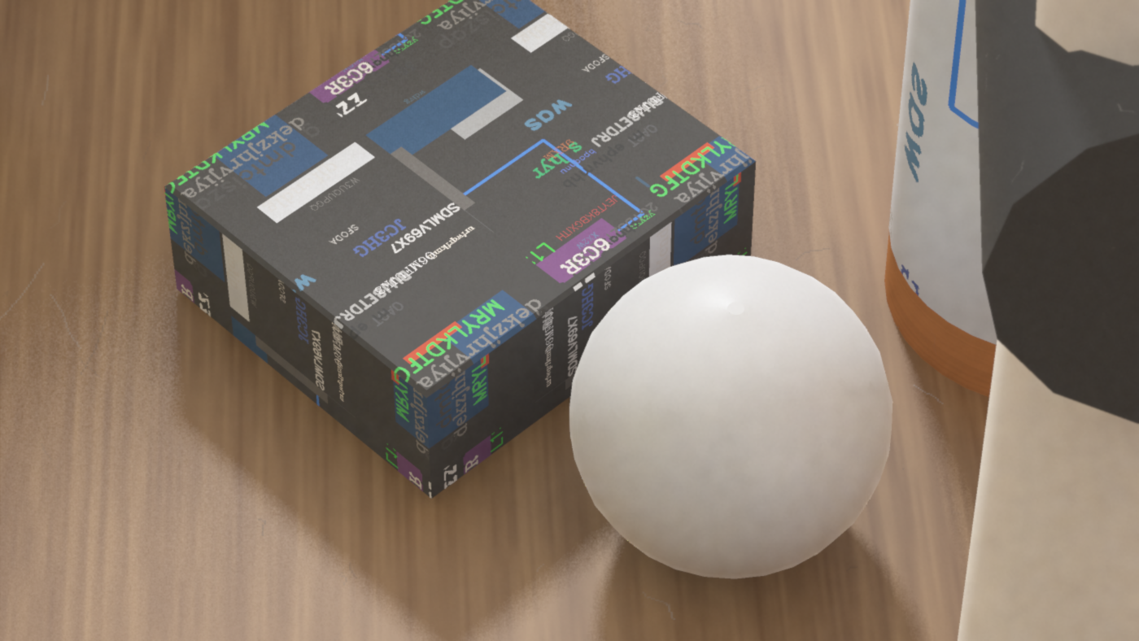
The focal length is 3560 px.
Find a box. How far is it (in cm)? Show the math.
Position in the image: (452, 228)
Endpoints: (269, 364), (645, 82)
Size in pixels = sqrt((645 - 269)**2 + (364 - 82)**2) = 470 px
Actual size ~ 9.0 cm
Distance from the camera = focal length * actual size / size in pixels = 3560 * 9.0 / 470 = 68.2 cm
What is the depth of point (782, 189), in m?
0.702
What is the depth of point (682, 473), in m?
0.601
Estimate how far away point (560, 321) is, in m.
0.647
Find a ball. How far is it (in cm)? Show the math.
Position in the image: (730, 416)
Endpoints: (569, 405), (891, 428)
Size in pixels = sqrt((891 - 569)**2 + (428 - 405)**2) = 323 px
Actual size ~ 5.6 cm
Distance from the camera = focal length * actual size / size in pixels = 3560 * 5.6 / 323 = 61.7 cm
